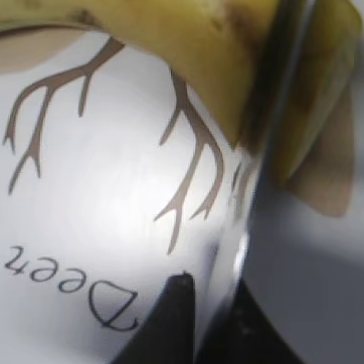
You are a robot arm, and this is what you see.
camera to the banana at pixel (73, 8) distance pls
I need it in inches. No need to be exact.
Close to 5 in.

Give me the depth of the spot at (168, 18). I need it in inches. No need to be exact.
5 in from the camera.

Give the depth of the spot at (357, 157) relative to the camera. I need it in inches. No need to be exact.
Looks like 6 in.

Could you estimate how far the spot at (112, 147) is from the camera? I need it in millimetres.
159 mm.

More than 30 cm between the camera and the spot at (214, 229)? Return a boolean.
False

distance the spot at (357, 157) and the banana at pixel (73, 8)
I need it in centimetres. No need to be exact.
Just about 9 cm.

